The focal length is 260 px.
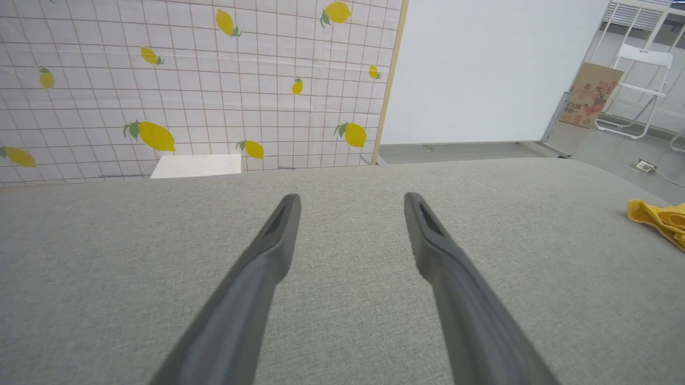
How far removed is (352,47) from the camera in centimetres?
75.3

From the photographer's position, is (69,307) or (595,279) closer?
(69,307)

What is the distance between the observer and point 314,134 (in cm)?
86.5

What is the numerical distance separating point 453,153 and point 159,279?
4.539 feet

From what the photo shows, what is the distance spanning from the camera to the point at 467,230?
280 millimetres

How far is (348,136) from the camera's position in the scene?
90.4 centimetres

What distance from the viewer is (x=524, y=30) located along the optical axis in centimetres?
108.3

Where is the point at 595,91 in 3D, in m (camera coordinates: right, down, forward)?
(2.010, -0.719, 1.968)

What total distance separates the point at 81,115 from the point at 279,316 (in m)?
0.818

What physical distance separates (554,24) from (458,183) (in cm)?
127.9

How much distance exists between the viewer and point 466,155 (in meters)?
1.368

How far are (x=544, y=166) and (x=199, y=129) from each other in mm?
846

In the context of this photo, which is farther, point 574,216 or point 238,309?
point 574,216

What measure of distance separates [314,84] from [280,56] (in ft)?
0.406

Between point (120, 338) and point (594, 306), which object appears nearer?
point (120, 338)

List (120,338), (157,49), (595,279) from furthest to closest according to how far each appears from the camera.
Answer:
1. (157,49)
2. (595,279)
3. (120,338)

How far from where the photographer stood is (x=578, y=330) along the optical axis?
193 mm

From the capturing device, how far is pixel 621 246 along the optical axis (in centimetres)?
28.8

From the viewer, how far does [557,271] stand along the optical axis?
0.244 m

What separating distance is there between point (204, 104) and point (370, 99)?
49.8 cm

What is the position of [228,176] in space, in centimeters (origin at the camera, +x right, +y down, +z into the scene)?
(-14.5, -0.9, 33.7)

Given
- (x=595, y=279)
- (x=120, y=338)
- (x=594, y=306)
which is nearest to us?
(x=120, y=338)

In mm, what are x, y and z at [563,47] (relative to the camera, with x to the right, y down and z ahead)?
(1061, -643, 1193)
